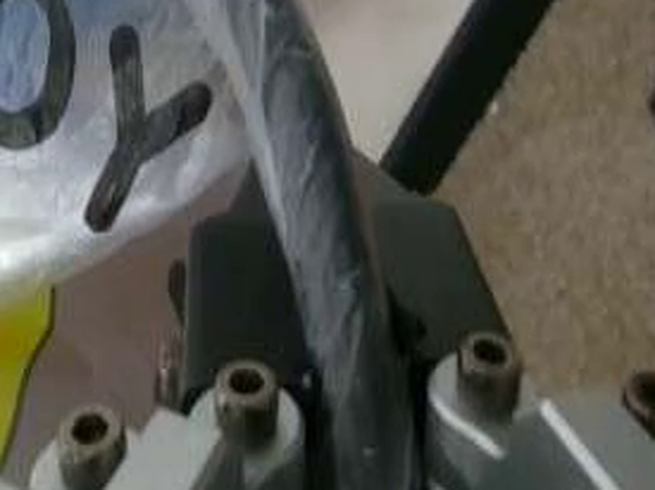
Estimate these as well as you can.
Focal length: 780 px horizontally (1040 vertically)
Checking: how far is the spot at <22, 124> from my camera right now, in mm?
I'd say 129 millimetres.
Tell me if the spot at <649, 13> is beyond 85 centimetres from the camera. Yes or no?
No.
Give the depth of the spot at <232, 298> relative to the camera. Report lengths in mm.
Its depth is about 103 millimetres.
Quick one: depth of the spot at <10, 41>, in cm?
It's about 12.6 centimetres away.
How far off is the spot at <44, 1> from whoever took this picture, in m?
The depth is 0.125 metres.
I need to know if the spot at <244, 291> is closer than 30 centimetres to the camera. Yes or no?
Yes.
